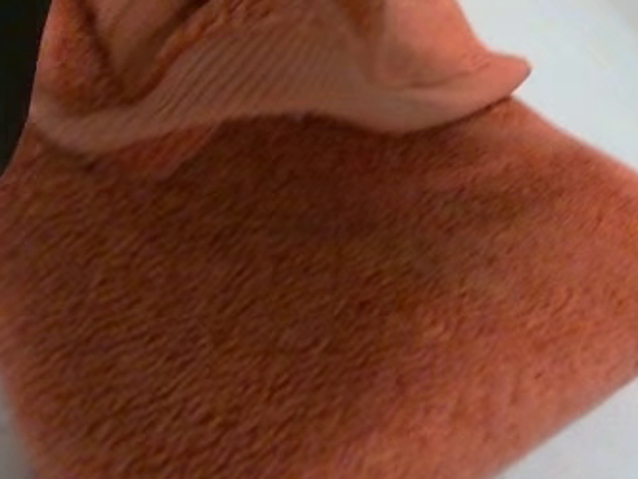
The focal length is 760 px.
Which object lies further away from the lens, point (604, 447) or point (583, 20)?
point (583, 20)
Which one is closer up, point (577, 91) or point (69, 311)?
point (69, 311)
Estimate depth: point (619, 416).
233 mm
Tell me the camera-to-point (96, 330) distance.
159 mm
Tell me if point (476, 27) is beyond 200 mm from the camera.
yes
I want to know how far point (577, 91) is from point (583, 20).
99 mm
